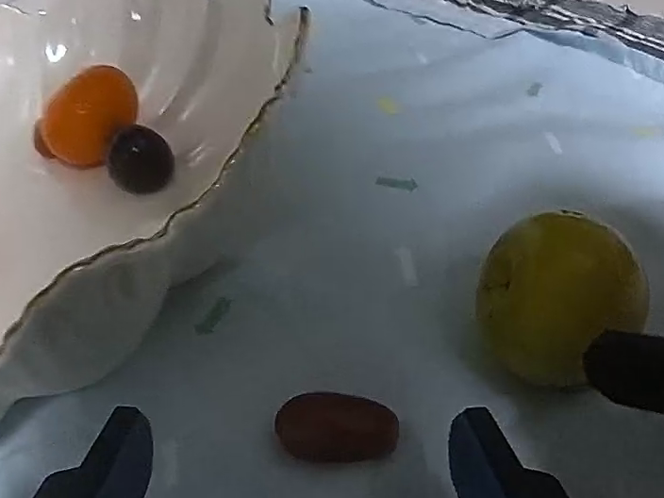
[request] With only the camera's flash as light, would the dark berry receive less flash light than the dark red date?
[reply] yes
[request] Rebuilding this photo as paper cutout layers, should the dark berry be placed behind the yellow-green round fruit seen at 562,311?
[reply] yes
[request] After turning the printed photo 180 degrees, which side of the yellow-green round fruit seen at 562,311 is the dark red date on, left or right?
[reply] right
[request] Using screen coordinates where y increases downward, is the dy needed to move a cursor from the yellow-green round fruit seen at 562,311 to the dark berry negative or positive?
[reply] negative
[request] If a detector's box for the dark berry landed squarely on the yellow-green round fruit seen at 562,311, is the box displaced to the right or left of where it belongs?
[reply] right
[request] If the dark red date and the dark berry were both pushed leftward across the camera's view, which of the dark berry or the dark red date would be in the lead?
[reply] the dark berry
